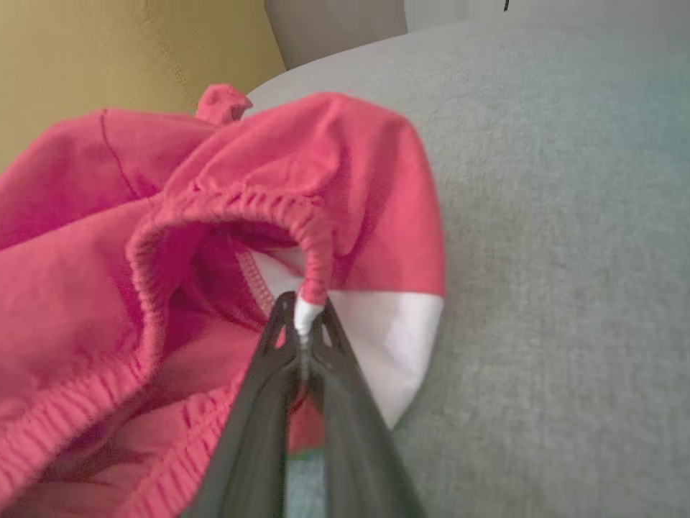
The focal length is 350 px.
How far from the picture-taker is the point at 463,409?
94mm

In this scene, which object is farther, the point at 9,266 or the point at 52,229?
the point at 52,229

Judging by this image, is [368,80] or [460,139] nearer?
[460,139]

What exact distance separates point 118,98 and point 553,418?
690 mm

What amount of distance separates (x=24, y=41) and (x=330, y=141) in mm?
751

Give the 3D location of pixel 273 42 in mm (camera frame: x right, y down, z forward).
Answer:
(-127, -384, 622)

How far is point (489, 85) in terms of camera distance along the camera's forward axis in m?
0.225

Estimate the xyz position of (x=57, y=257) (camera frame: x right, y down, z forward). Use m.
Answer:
(-0.084, -0.001, 0.092)

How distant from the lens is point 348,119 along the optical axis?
0.354 ft

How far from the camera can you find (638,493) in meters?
0.076

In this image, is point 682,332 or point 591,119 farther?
point 591,119

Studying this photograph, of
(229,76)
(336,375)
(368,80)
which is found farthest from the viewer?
(229,76)

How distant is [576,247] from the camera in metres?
0.125

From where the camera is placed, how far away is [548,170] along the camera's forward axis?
157 millimetres

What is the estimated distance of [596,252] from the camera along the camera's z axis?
12.2 centimetres

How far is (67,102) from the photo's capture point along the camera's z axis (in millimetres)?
589

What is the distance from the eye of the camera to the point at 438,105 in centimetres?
22.2

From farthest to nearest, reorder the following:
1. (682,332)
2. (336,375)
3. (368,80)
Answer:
(368,80) → (682,332) → (336,375)

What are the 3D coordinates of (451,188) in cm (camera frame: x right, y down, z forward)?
(4.5, -3.0, 15.9)

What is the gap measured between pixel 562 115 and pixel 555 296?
116mm

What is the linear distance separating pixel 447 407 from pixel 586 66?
0.733 feet

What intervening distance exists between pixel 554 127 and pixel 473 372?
137mm

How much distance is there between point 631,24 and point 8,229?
367 millimetres
